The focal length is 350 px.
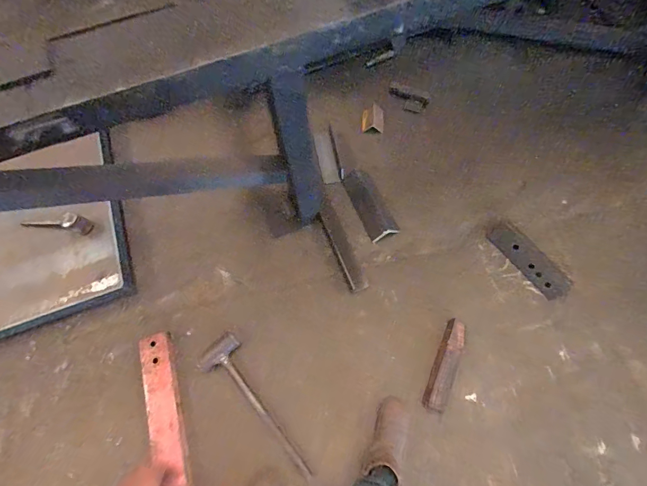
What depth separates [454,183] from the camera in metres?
1.39

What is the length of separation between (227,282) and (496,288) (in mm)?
1056

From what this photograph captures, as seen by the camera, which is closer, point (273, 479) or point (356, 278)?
point (273, 479)

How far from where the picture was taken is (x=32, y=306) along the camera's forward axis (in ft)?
4.45

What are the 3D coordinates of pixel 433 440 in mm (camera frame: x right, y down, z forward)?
(376, 670, 1190)

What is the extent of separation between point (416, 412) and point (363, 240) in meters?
0.66

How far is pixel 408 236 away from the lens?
1.41 metres

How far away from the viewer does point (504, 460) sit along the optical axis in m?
1.15

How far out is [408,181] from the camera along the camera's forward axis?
146.4 cm

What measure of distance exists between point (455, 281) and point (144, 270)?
1230 mm

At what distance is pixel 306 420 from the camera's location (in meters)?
1.21

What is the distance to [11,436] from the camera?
1196 millimetres

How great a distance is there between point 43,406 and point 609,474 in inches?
70.93

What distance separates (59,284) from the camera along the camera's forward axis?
133.5 cm

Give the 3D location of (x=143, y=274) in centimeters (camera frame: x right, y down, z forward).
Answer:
(-71.5, 12.5, 139.2)

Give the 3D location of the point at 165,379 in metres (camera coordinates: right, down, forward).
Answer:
(-0.564, 0.486, 1.251)

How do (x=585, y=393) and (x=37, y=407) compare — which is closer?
(x=585, y=393)

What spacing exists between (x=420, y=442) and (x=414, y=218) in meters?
0.81

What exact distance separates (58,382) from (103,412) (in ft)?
0.63

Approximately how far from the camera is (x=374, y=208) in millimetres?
1443
